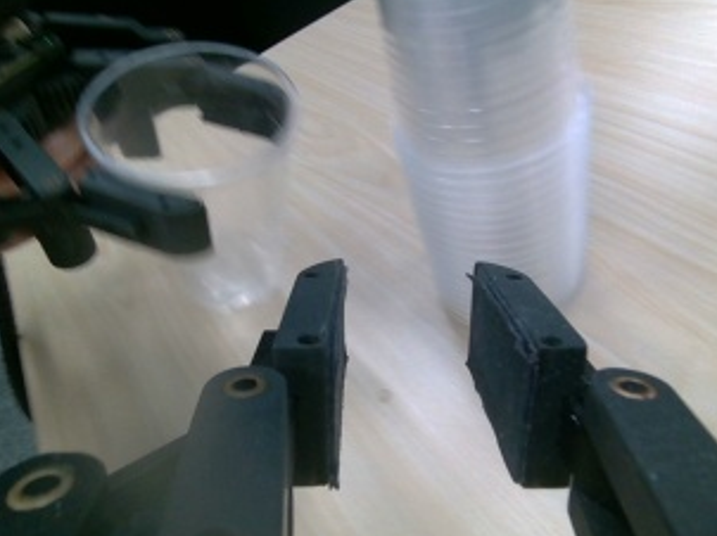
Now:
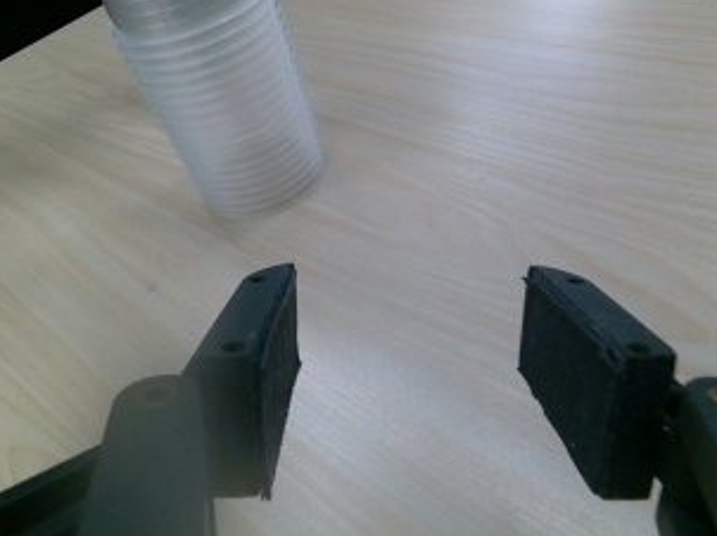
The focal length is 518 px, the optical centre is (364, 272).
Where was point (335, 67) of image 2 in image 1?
hidden
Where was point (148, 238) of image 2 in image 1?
[376, 327]
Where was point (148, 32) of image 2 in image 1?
[442, 155]
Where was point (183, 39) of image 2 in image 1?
[483, 169]
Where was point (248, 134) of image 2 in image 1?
[517, 255]
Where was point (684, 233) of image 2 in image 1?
out of view
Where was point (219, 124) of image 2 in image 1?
[489, 245]
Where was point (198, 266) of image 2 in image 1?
[433, 380]
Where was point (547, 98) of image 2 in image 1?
out of view
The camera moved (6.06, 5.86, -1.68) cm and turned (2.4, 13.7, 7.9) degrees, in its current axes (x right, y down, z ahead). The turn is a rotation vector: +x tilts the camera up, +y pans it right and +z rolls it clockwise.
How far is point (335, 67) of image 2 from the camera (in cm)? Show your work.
Same point in image 1: hidden, so can't triangulate
Estimated depth ≈ 34.1 cm
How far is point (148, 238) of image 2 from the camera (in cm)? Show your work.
Same point in image 1: (376, 327)
Lens distortion: small
With the camera's turn undone = (376, 327) rotated by (-2.4, -13.7, -7.9) degrees = (260, 357)
Disparity in y = 357 - 238 = 119 px
Pixels from centre = 357 - 272 = 85 px
Depth = (focal length × move down - pixels from centre × move ahead) / disparity = (518 × 5.86 - 85 × (-1.68)) / 119 = (3035.48 - (-142.8)) / 119 = 3178.28 / 119 = 26.7 cm
